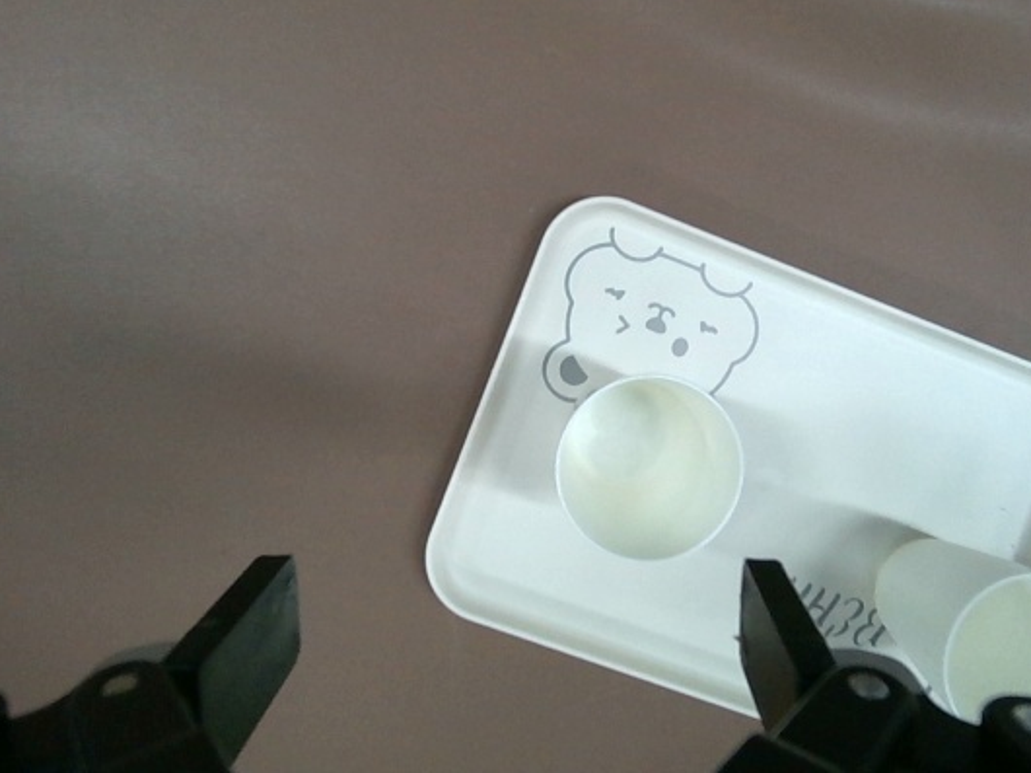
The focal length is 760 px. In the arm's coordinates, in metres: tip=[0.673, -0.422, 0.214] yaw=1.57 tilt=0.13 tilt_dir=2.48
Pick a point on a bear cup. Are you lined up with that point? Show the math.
Bear cup: pixel (648, 466)
Going straight down, the gripper lands at: (512, 445)
Error right in the picture ≈ 0.070 m
Error up in the picture ≈ -0.012 m
Picture right, in the arm's axes = (cos(yaw), sin(yaw)) = (cos(1.57), sin(1.57)) = (0.001, 1.000)
Picture up, in the arm's axes = (-sin(yaw), cos(yaw)) = (-1.000, 0.001)
Move = error right · picture right + error up · picture up = 0.070 · (0.001, 1.000) + (-0.012) · (-1.000, 0.001) = (0.012, 0.070) m
New position = tip + move = (0.673, -0.422) + (0.012, 0.070) = (0.685, -0.352) m
Distance to move = √(0.012² + 0.070²) = 0.071 m
Lined up (within 0.02 m)? 0.071 ≥ 0.02, so no
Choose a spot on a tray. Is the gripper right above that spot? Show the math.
Tray: pixel (891, 413)
Going straight down, the gripper lands at: (512, 445)
Error right in the picture ≈ 0.200 m
Error up in the picture ≈ 0.011 m
Picture right, in the arm's axes = (cos(yaw), sin(yaw)) = (cos(1.57), sin(1.57)) = (0.001, 1.000)
Picture up, in the arm's axes = (-sin(yaw), cos(yaw)) = (-1.000, 0.001)
Move = error right · picture right + error up · picture up = 0.200 · (0.001, 1.000) + 0.011 · (-1.000, 0.001) = (-0.011, 0.200) m
New position = tip + move = (0.673, -0.422) + (-0.011, 0.200) = (0.662, -0.222) m
Distance to move = √((-0.011)² + 0.200²) = 0.200 m
Lined up (within 0.02 m)? 0.200 ≥ 0.02, so no
